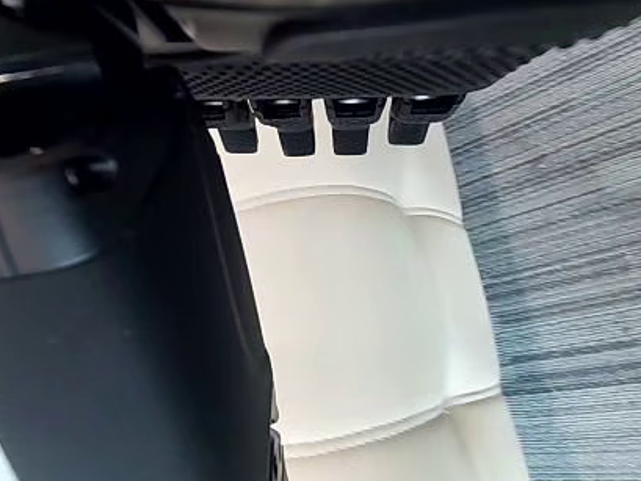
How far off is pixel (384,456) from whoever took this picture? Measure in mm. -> around 339 millimetres
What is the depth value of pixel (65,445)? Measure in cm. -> around 5.6 centimetres
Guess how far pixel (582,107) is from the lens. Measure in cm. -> around 66.7 centimetres
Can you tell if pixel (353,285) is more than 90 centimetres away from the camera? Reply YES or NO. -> NO
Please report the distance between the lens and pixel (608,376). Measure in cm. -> around 64.1 centimetres
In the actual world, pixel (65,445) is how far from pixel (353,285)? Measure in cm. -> around 31.8 centimetres
